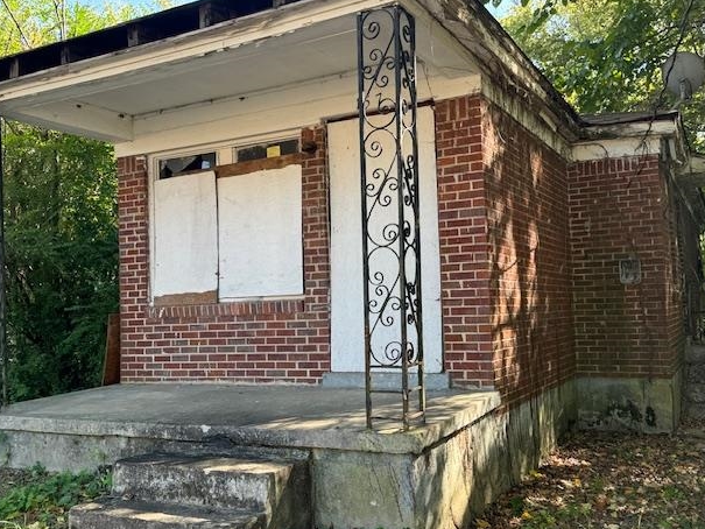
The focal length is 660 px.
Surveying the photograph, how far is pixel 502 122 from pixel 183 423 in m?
3.69

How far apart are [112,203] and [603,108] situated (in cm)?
772

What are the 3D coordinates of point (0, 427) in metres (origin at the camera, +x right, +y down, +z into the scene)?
(-2.80, 1.29, 5.29)

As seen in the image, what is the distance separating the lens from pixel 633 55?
358 inches

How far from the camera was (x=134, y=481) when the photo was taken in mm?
4070

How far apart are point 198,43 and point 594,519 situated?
4.34 m

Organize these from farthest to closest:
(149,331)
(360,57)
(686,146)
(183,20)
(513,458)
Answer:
(686,146) > (149,331) > (513,458) > (183,20) > (360,57)

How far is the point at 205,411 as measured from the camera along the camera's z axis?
4.96m

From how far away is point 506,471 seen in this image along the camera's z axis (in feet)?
17.5

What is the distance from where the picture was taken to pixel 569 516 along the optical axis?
472 centimetres

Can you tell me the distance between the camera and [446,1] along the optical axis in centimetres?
411

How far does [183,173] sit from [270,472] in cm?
392

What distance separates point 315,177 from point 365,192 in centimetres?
221

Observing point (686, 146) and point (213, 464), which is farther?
point (686, 146)

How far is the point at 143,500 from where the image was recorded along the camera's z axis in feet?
13.1

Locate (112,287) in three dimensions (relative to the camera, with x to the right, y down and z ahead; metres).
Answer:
(-3.11, 0.29, 8.59)

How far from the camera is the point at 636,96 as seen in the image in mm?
12686

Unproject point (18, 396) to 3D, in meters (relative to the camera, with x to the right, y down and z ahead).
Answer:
(-3.90, 1.54, 7.76)

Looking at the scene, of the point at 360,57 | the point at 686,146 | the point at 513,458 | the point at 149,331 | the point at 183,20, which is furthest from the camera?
the point at 686,146

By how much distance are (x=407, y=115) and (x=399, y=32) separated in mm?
1798

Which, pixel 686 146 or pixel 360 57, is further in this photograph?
pixel 686 146

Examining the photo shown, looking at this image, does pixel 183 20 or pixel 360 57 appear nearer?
pixel 360 57

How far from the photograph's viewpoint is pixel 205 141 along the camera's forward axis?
21.6ft
